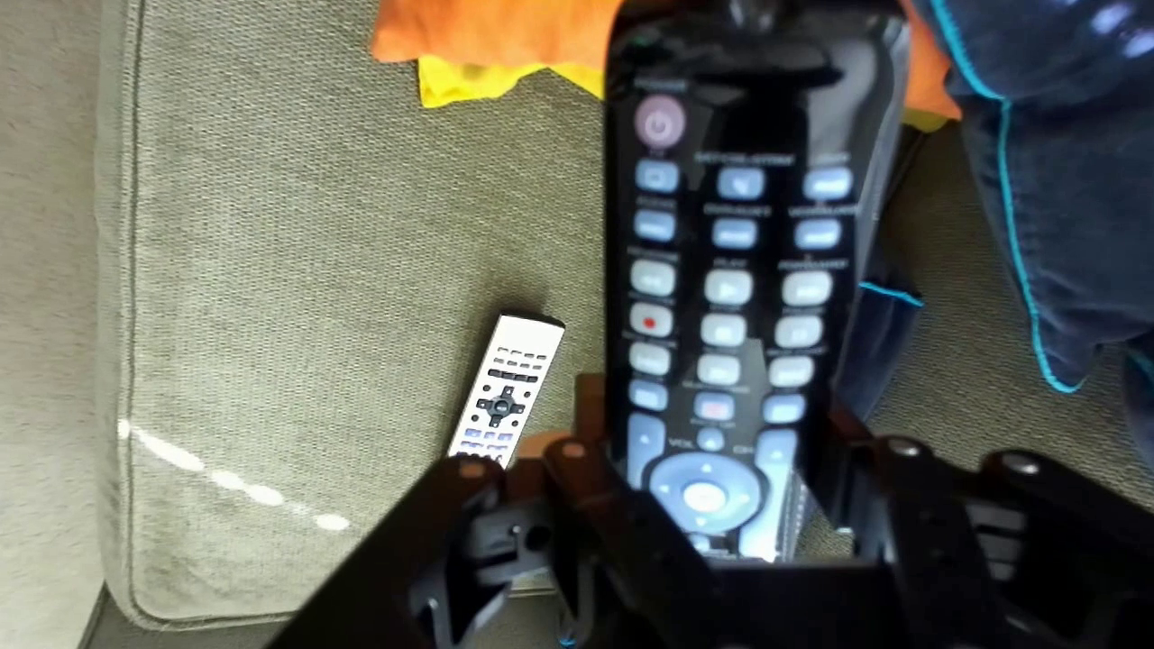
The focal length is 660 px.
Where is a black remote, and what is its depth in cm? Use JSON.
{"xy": [734, 233], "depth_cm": 11.9}
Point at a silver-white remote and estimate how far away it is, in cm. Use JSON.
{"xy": [508, 388], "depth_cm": 49.7}
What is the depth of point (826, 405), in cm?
14.0
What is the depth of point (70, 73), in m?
0.719
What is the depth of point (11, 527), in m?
0.923
